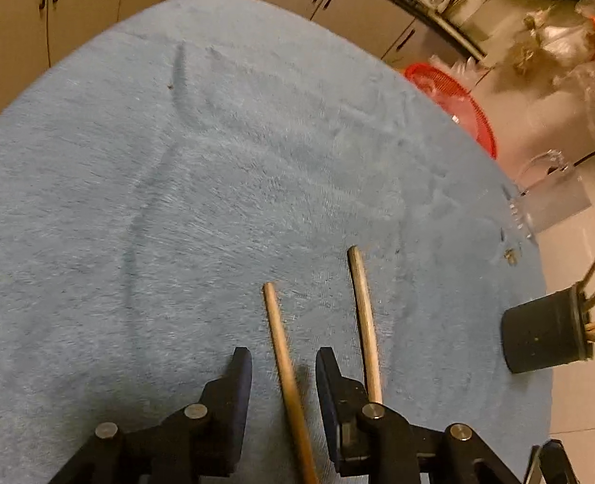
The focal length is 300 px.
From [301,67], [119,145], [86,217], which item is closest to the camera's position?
[86,217]

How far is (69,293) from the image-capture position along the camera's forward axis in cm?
9.8

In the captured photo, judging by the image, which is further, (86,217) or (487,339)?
(487,339)

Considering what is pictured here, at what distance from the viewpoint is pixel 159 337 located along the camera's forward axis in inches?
4.33

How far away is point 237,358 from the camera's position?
105mm

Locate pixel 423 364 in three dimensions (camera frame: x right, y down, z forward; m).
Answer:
(0.086, 0.079, 0.172)

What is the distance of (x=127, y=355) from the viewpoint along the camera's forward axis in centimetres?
10.0

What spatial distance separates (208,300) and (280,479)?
0.093 metres

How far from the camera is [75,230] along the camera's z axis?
0.359 feet

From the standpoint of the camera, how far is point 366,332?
0.157m

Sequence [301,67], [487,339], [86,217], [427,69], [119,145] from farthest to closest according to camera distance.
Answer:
1. [427,69]
2. [301,67]
3. [487,339]
4. [119,145]
5. [86,217]

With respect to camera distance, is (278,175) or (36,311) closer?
(36,311)

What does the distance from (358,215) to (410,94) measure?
0.288 metres

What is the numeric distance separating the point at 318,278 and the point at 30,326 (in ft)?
0.486

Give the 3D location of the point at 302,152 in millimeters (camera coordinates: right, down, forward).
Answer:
(4, -62, 198)

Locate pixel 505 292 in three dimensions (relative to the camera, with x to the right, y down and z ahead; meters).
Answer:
(0.243, 0.048, 0.274)

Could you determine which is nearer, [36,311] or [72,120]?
[36,311]

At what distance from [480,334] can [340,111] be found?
0.235 metres

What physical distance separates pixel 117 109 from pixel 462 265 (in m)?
0.298

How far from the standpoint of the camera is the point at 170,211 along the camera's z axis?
5.38 inches

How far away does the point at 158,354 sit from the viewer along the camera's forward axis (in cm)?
10.7

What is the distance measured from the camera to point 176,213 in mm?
137

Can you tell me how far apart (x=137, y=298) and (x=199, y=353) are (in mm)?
37
